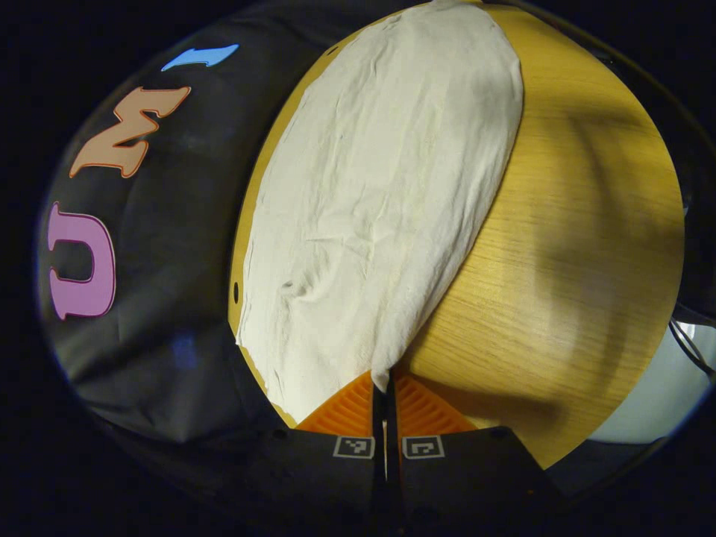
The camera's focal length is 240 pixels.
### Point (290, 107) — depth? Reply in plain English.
Point (290, 107) lies at roughly 45.1 cm from the camera.

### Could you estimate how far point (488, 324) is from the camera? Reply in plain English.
Relative to the camera, point (488, 324) sits at a depth of 9.4 cm.

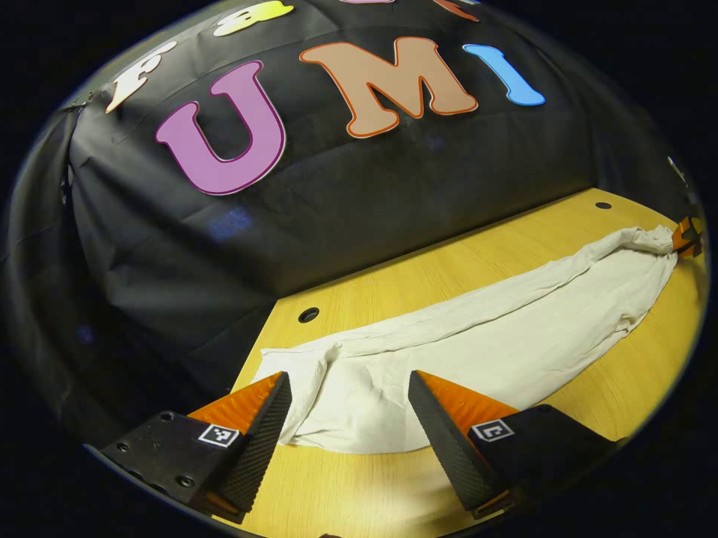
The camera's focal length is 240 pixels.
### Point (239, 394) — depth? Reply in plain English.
Point (239, 394) lies at roughly 10.0 cm from the camera.

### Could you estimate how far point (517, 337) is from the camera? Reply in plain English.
Relative to the camera, point (517, 337) sits at a depth of 23.1 cm.

